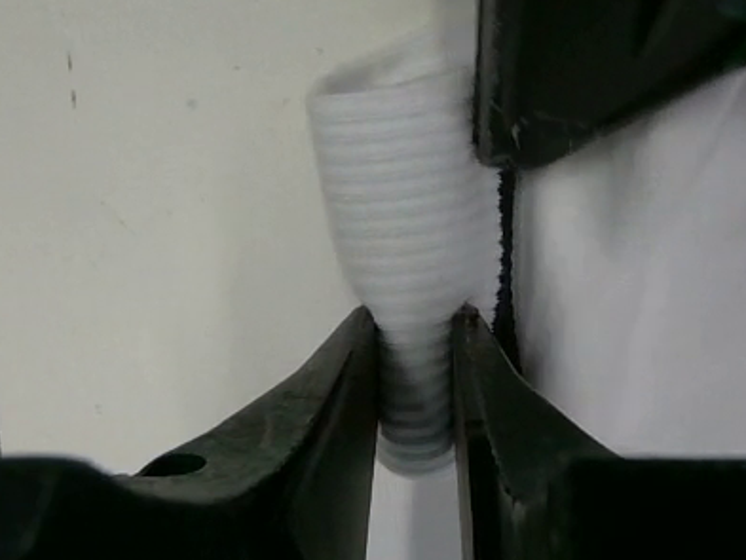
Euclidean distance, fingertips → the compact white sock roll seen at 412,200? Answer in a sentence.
The gap between the jaw tips and the compact white sock roll seen at 412,200 is about 3.3 centimeters.

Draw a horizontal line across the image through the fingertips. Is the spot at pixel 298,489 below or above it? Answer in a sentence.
In the image, the spot at pixel 298,489 is below the fingertips.

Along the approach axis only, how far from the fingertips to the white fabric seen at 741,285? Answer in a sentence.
The axial distance from the jaws to the white fabric seen at 741,285 is 1.3 centimeters.

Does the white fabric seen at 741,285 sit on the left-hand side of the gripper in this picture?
Nope.

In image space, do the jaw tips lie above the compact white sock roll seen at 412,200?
Nope.

